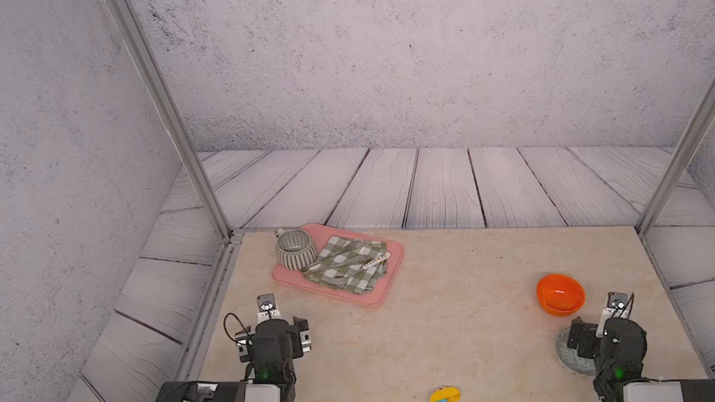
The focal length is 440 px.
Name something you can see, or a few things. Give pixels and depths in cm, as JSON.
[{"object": "white clip on cloth", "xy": [382, 256], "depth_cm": 114.4}, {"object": "pink tray", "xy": [361, 268], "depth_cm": 112.9}, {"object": "orange plastic bowl", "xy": [561, 295], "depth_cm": 105.8}, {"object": "grey ribbed cup", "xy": [297, 251], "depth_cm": 109.1}, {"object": "green checked cloth", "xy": [358, 266], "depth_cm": 113.4}]
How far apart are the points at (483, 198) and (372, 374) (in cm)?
55.7
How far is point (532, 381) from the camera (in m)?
0.944
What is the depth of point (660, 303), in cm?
108.0
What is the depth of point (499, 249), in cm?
120.2
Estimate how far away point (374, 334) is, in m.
1.024
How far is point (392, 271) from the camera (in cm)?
113.0
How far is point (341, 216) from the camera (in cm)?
124.1
